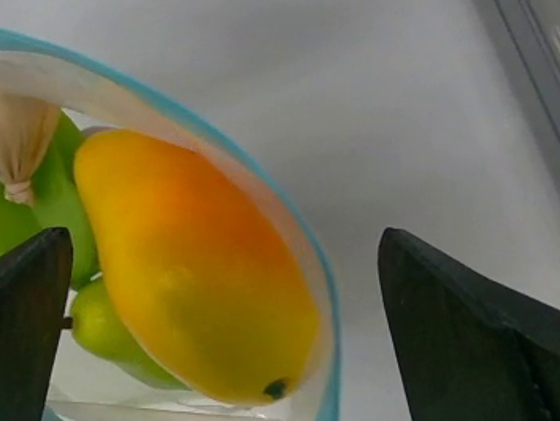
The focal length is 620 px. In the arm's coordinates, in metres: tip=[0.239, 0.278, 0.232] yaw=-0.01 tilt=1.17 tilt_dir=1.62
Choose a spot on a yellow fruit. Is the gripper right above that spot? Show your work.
Yellow fruit: at (208, 288)
Where the gripper would land: (241, 263)
Gap right in the image ≈ -0.010 m
Gap up in the image ≈ -0.007 m
Image right, in the arm's axes = (cos(yaw), sin(yaw)) = (cos(-0.01), sin(-0.01)) = (1.000, -0.010)
Image up, in the arm's axes = (-sin(yaw), cos(yaw)) = (0.010, 1.000)
Move = gap right · image right + gap up · image up = -0.010 · (1.000, -0.010) + (-0.007) · (0.010, 1.000) = (-0.010, -0.007) m
Target = tip + move = (0.239, 0.278) + (-0.010, -0.007) = (0.229, 0.271) m
Distance to move = √((-0.010)² + (-0.007)²) = 0.012 m
Lined up (within 0.02 m)? 0.012 < 0.02, so yes
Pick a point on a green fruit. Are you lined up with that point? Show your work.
Green fruit: at (102, 336)
Where the gripper would land: (241, 263)
Gap right in the image ≈ -0.059 m
Gap up in the image ≈ -0.020 m
Image right, in the arm's axes = (cos(yaw), sin(yaw)) = (cos(-0.01), sin(-0.01)) = (1.000, -0.010)
Image up, in the arm's axes = (-sin(yaw), cos(yaw)) = (0.010, 1.000)
Move = gap right · image right + gap up · image up = -0.059 · (1.000, -0.010) + (-0.020) · (0.010, 1.000) = (-0.059, -0.019) m
Target = tip + move = (0.239, 0.278) + (-0.059, -0.019) = (0.180, 0.259) m
Distance to move = √((-0.059)² + (-0.019)²) = 0.062 m
Lined up (within 0.02 m)? 0.062 ≥ 0.02, so no
